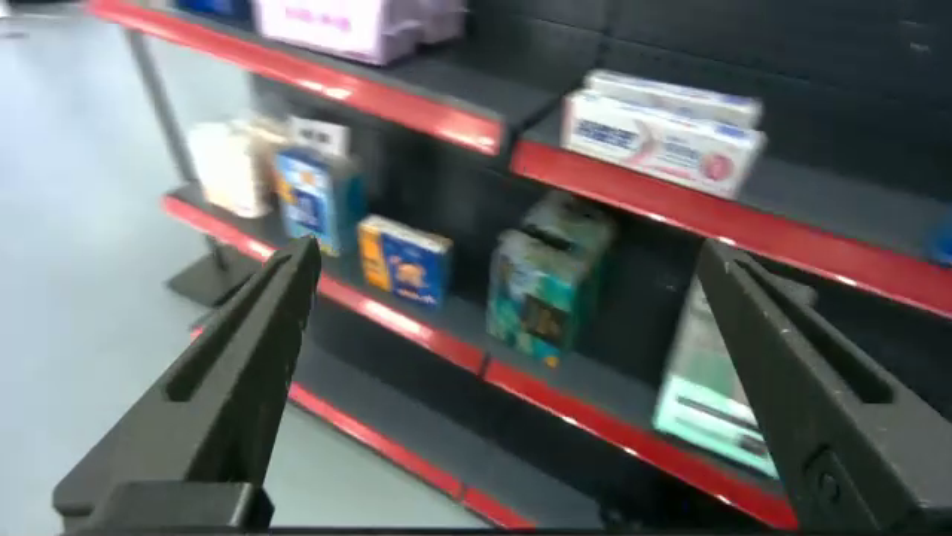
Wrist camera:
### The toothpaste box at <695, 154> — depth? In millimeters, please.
486

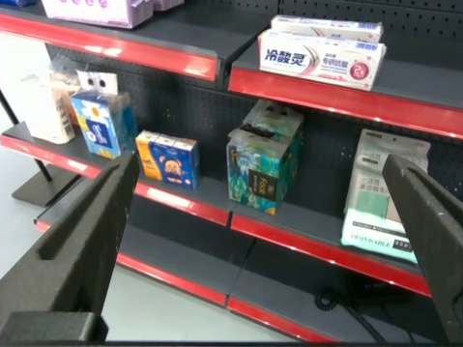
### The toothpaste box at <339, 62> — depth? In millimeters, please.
485

